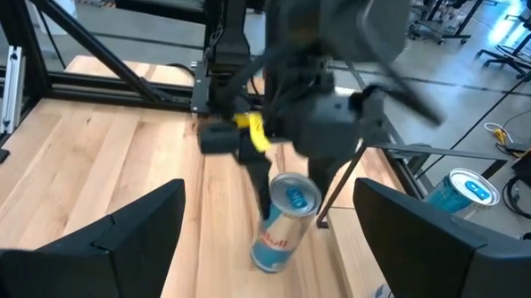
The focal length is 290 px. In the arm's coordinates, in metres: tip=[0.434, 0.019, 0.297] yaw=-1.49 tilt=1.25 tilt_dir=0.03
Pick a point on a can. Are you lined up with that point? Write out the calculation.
Can: pixel (294, 191)
Going straight down, the gripper lands: below the picture
Offset right in the picture ≈ 0.062 m
Offset up in the picture ≈ 0.121 m
Picture right, in the arm's axes = (cos(yaw), sin(yaw)) = (cos(-1.49), sin(-1.49)) = (0.081, -0.997)
Picture up, in the arm's axes = (-sin(yaw), cos(yaw)) = (0.997, 0.081)
Move = offset right × picture right + offset up × picture up = 0.062 × (0.081, -0.997) + 0.121 × (0.997, 0.081) = (0.126, -0.052) m
New position = tip + move = (0.434, 0.019) + (0.126, -0.052) = (0.560, -0.033) m
Distance to move = √(0.126² + (-0.052)²) = 0.136 m
Lined up (within 0.02 m)? 0.136 ≥ 0.02, so no
